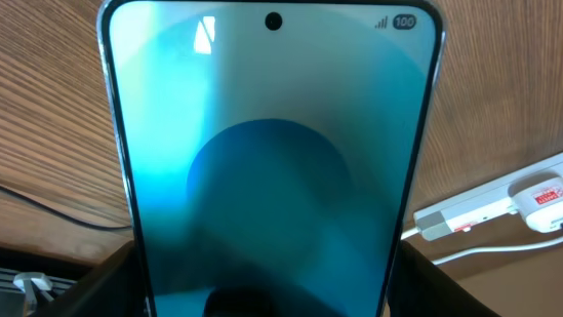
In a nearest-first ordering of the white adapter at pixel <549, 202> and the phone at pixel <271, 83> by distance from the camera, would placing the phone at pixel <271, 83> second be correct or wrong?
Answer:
Wrong
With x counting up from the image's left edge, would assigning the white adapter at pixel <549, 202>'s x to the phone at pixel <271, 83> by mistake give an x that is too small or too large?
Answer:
Too large
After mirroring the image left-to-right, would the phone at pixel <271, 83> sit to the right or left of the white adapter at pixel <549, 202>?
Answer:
Right
